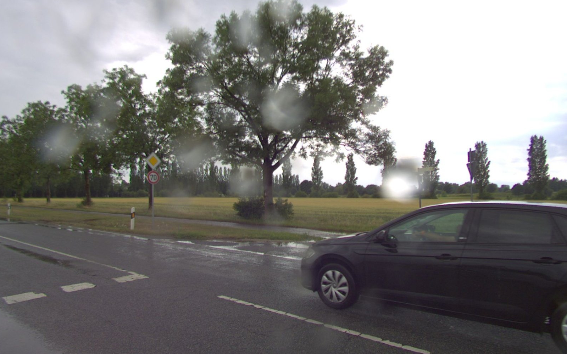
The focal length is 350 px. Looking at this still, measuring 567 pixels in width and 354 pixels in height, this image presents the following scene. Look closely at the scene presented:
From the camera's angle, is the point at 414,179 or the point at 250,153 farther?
the point at 250,153

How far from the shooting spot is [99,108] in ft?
96.3

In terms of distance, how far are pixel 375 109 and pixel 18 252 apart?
14.4 meters

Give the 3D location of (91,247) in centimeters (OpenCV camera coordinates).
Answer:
(-566, 201, 1024)

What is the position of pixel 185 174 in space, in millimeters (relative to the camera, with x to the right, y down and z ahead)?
(-7073, -134, 25355)

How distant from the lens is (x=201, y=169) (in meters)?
27.0

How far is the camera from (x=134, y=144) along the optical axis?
26681 millimetres

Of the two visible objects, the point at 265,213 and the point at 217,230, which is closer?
the point at 217,230

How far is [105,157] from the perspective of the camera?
1168 inches

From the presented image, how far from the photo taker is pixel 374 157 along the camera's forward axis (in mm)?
18978

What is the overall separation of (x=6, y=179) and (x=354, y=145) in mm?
58899

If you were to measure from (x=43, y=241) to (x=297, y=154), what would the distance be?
1833 cm

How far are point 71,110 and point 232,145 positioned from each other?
2064cm

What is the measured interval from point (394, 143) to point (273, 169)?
7.11 metres

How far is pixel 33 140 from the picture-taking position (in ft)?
112

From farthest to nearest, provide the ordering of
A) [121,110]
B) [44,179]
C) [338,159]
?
1. [44,179]
2. [121,110]
3. [338,159]

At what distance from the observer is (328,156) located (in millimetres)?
24335

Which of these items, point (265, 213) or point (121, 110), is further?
point (121, 110)

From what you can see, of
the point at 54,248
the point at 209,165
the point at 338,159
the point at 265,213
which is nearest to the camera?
the point at 54,248

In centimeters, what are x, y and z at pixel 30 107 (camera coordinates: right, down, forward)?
(-2675, -709, 3695)

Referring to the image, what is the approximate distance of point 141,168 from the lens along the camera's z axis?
3425 centimetres

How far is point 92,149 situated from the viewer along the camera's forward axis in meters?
30.5

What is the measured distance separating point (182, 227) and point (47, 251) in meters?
8.44
